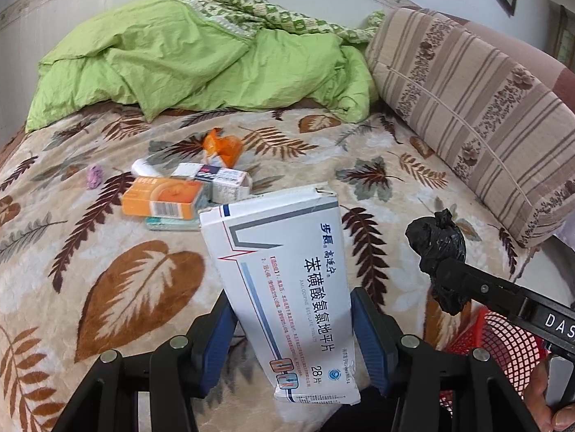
1 inch: is the flat white cardboard medicine box wider than that? Reply YES or NO.

YES

Which is the far one, the striped bolster pillow or the leaf-patterned beige blanket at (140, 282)?

striped bolster pillow

Pick the farther one: the small purple scrap or the rumpled green quilt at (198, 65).

rumpled green quilt

Need to know the nearer one: the orange cardboard carton or the flat white cardboard medicine box.

flat white cardboard medicine box

What's the 3D distance the flat white cardboard medicine box at (284, 282) to the crumpled orange wrapper at (222, 147)? I need it in inches. Leave out the unit.

12.3

